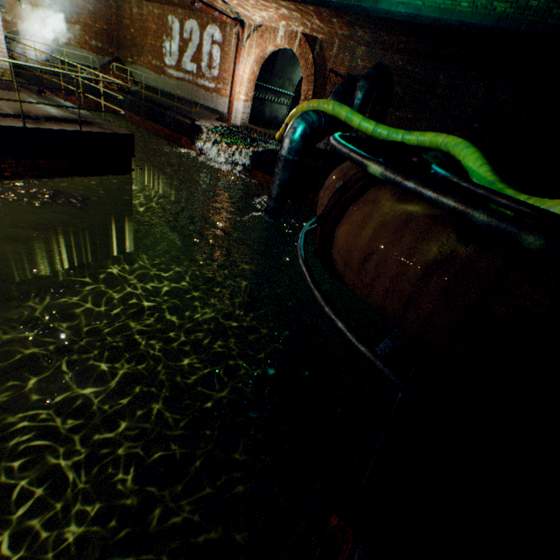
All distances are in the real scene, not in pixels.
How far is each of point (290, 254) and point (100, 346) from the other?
8049mm

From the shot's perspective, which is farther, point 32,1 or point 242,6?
point 32,1

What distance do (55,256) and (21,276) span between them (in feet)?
3.35

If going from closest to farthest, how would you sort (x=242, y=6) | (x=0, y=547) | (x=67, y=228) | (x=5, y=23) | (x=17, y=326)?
(x=0, y=547) → (x=17, y=326) → (x=67, y=228) → (x=242, y=6) → (x=5, y=23)

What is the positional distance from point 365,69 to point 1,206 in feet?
41.6

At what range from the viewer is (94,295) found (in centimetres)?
939

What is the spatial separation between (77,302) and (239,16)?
13.6m

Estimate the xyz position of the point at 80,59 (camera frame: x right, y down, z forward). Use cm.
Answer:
(-1168, -1291, 1636)

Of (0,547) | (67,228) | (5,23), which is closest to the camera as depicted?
(0,547)

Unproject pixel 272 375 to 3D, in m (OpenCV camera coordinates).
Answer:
(-0.24, 3.10, 9.06)

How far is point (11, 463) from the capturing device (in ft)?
19.0

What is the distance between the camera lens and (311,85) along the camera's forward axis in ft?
39.2

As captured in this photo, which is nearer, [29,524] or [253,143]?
[29,524]

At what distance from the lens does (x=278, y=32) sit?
1196 centimetres

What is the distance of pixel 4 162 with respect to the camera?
22.4ft

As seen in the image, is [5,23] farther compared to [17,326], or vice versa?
[5,23]

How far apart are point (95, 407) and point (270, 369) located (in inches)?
223

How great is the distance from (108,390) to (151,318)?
2799 mm

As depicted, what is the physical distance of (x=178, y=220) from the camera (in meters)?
15.2

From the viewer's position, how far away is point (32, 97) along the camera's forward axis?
8.84 m

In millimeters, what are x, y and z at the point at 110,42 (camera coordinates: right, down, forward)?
(-10355, -14529, 17125)

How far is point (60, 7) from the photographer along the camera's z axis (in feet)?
48.3

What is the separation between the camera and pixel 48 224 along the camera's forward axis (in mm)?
8242
